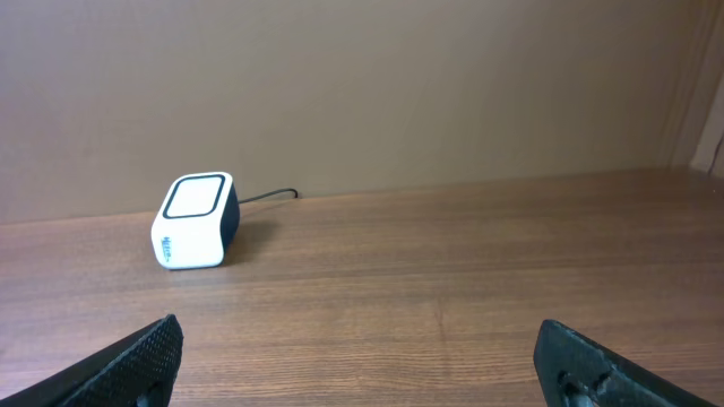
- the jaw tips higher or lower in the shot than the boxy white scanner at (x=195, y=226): lower
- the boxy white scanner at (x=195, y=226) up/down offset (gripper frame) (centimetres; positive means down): 15
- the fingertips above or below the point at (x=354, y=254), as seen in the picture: below
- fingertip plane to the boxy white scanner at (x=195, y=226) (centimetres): 33
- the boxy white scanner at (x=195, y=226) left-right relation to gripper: left
